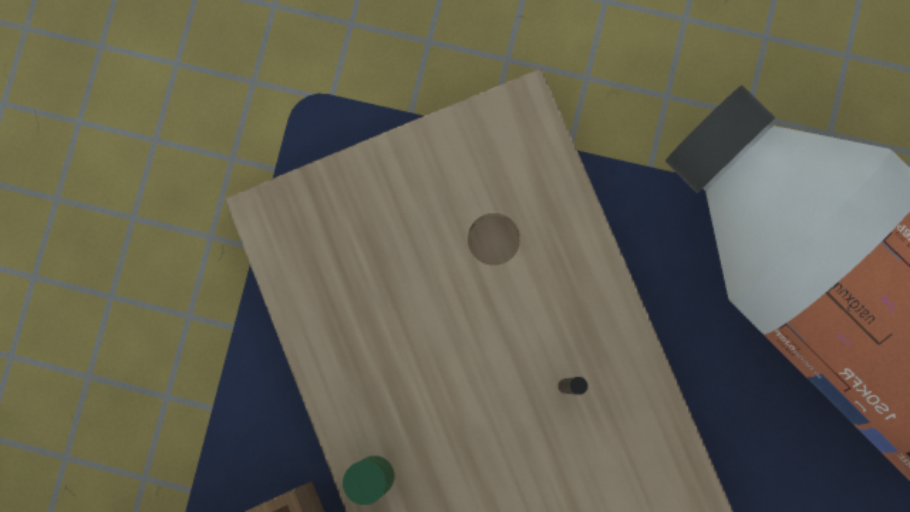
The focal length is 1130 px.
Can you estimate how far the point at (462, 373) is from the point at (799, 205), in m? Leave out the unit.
0.108
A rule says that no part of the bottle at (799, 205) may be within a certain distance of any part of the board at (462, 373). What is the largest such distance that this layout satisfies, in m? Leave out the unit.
0.024
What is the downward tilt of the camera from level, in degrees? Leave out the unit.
83
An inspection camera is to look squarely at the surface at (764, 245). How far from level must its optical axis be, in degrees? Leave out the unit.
39
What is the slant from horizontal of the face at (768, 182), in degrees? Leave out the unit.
35
